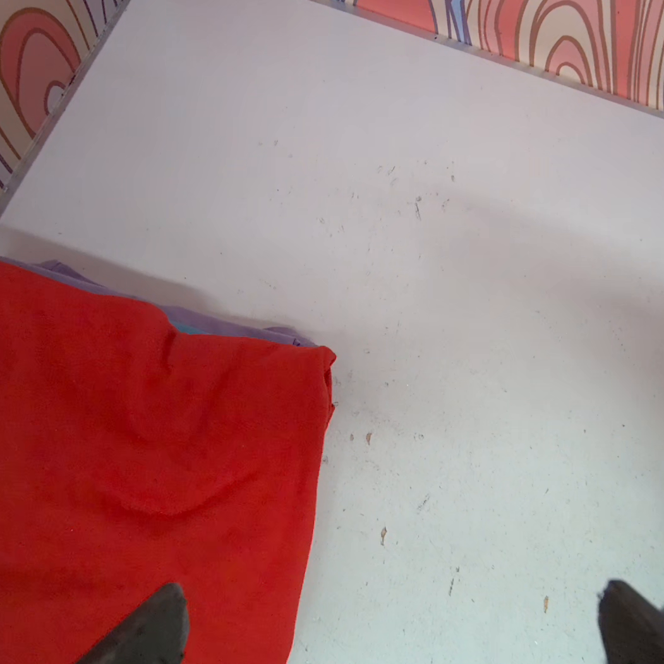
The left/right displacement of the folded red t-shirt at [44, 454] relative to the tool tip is 0.173 m to the left.
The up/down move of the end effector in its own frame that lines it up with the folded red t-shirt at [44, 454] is 0.044 m down.
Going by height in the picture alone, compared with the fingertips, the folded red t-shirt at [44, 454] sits higher.
